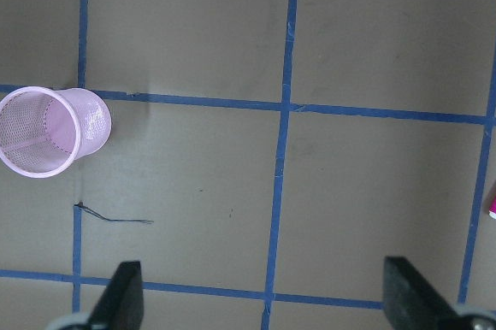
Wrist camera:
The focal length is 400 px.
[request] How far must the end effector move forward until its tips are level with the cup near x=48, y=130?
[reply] approximately 0.329 m
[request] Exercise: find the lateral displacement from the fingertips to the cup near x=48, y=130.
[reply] left by 0.237 m
